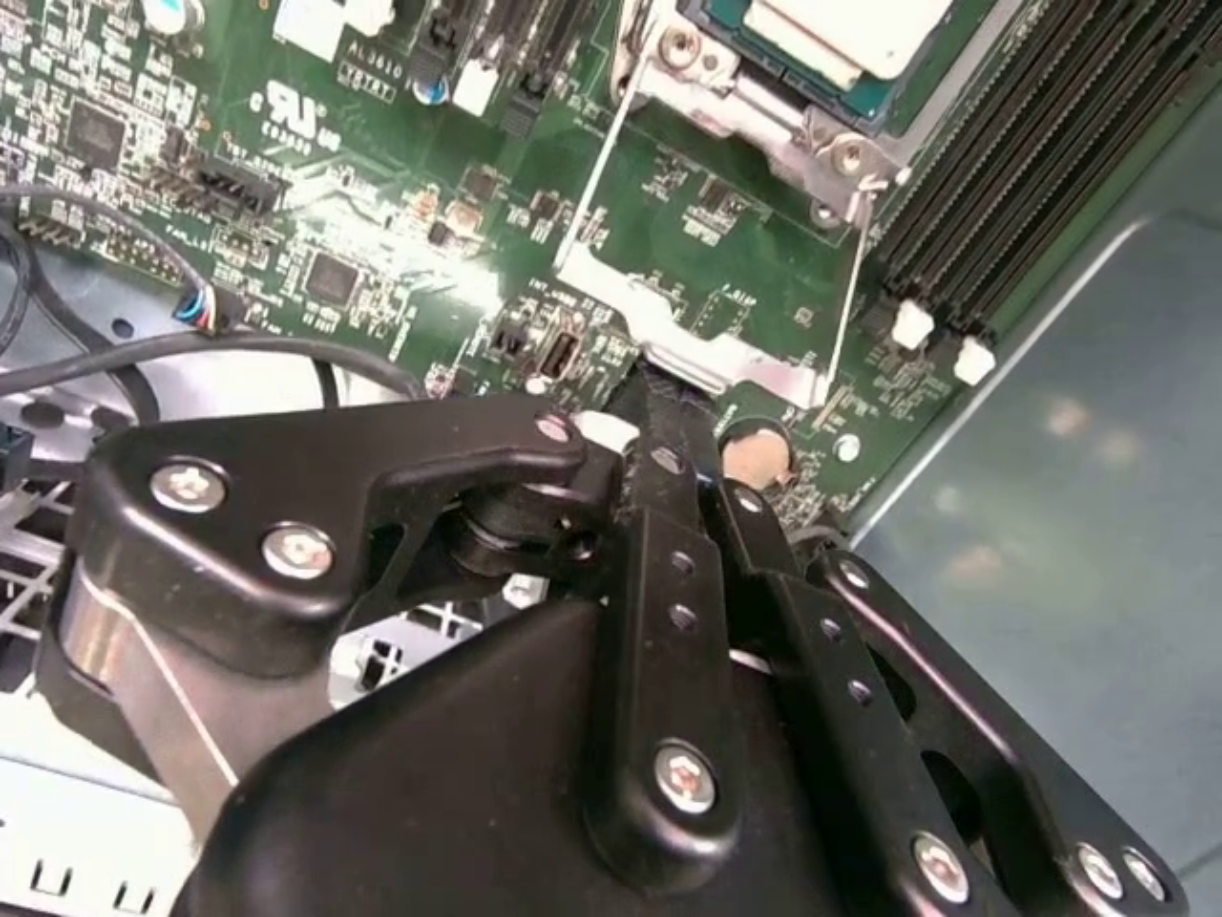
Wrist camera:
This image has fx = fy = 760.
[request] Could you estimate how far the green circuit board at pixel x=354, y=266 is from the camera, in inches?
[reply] Estimated at 7.4 in.
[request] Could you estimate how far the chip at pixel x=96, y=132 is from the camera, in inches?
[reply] Estimated at 6.7 in.
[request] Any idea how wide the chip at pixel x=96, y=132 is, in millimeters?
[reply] Probably around 12 mm.
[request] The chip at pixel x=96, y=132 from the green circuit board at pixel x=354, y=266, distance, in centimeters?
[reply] They're about 6.2 cm apart.
